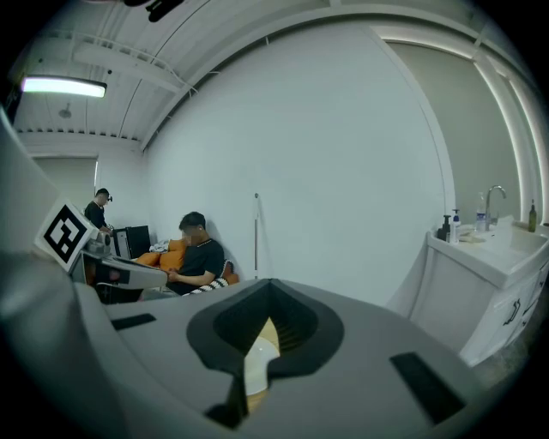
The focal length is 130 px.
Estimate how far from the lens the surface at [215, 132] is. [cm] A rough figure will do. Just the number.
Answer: 97
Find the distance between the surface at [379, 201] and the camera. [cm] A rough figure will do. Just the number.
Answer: 55
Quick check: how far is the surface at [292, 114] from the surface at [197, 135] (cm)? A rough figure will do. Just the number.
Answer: 101
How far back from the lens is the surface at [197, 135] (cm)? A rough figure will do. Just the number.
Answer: 108
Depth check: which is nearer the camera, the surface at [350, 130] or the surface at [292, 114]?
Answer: surface at [350, 130]
